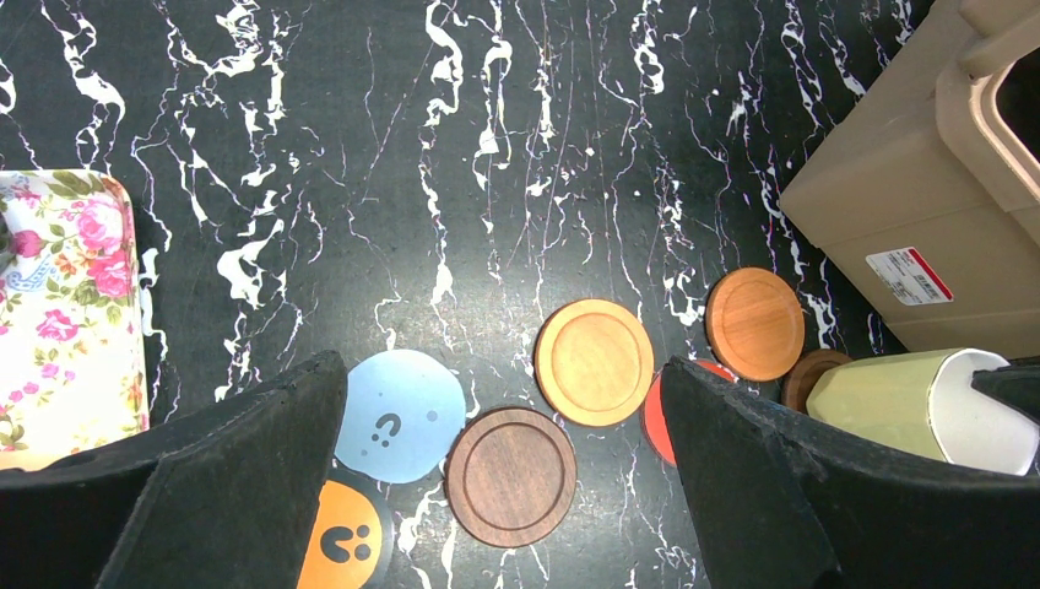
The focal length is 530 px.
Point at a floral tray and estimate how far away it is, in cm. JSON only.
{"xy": [74, 404], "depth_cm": 29.1}
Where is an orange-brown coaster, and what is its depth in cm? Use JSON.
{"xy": [756, 322], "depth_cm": 41.8}
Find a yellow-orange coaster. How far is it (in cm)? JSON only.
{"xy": [594, 350], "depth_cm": 37.7}
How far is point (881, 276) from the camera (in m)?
0.414
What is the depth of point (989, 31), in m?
0.258
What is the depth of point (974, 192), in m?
0.312
